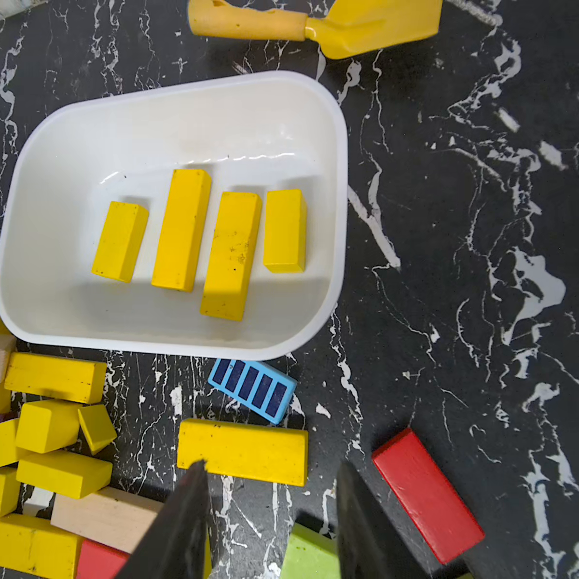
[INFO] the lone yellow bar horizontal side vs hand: Left
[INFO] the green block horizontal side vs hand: Right
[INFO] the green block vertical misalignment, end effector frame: Down: 5.2 in
